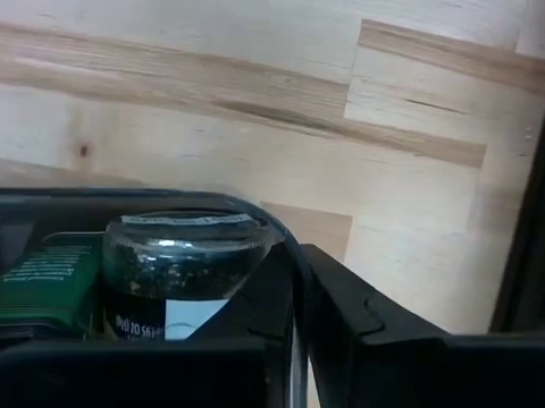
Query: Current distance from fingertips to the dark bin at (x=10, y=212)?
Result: About 131 millimeters.
